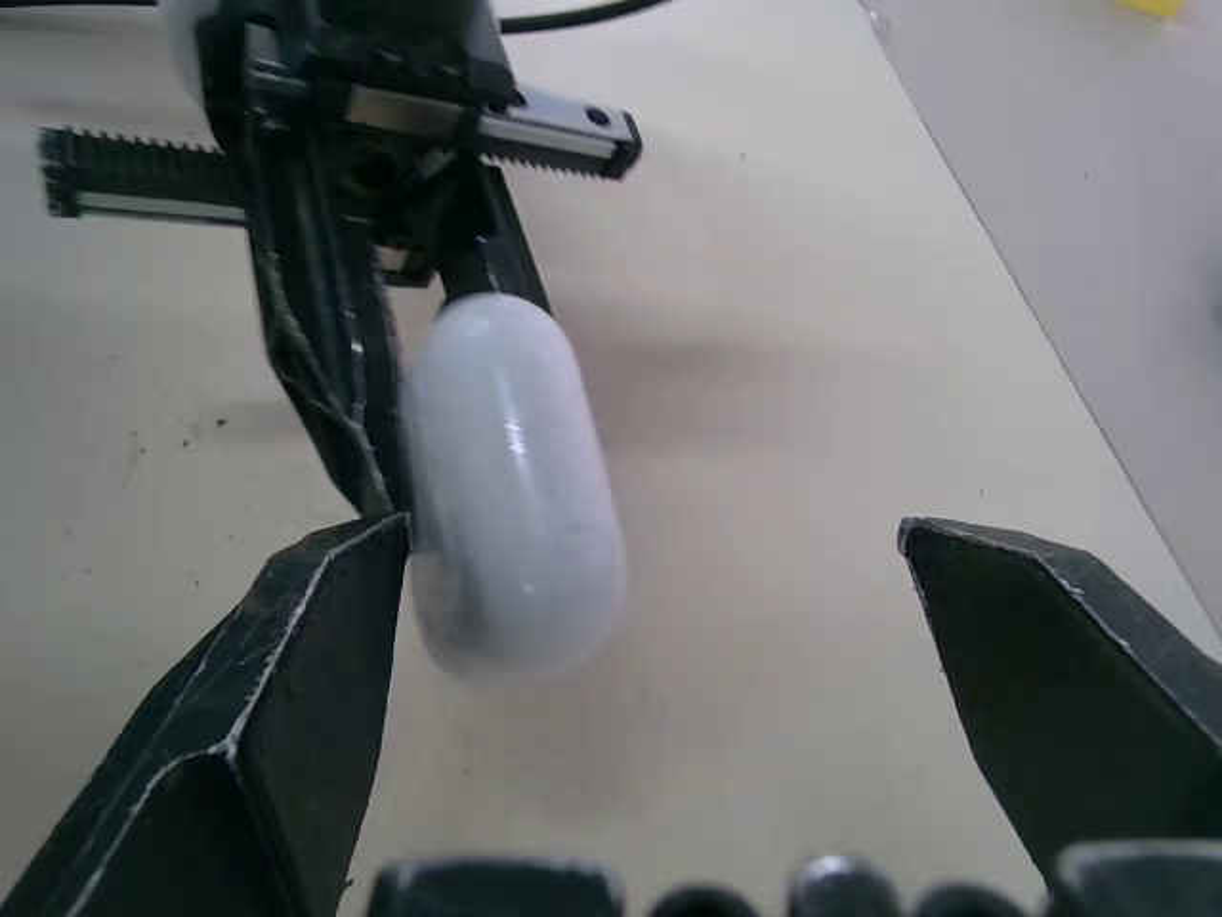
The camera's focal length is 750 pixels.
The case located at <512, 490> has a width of 2.5 centimeters.
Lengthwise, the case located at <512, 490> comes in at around 4.8 centimeters.
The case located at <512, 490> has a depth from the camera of 9.1 centimeters.
